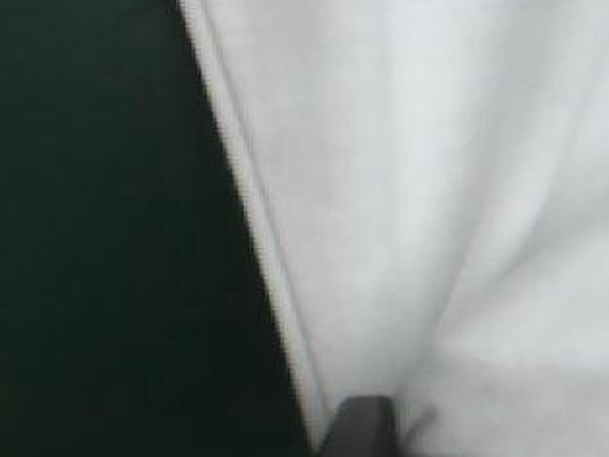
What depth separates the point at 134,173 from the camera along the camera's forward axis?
166 millimetres

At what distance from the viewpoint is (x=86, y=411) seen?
0.561ft

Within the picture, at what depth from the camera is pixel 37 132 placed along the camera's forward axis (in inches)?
6.47

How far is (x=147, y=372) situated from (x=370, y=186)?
2.00 inches

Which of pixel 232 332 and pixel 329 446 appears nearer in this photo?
pixel 329 446

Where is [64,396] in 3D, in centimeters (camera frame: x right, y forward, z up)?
(-4.1, 17.0, -2.9)

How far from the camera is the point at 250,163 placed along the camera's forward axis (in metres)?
0.164

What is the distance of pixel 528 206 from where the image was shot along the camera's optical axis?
0.171m

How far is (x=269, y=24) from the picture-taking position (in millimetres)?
160

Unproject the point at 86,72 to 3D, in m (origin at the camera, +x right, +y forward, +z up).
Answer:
(-0.036, 0.164, 0.026)

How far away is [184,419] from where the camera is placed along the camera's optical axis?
17.4 cm

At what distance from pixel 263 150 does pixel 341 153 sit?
13 millimetres

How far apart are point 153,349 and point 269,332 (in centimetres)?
2.0

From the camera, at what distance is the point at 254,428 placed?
17.6 centimetres

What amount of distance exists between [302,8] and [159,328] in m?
0.060

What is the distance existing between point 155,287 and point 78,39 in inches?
1.71

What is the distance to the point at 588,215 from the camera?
17.5 cm

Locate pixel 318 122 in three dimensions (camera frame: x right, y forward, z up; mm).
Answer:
(2, 162, 18)

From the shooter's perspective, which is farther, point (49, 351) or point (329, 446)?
point (49, 351)

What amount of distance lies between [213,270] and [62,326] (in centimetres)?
2.7
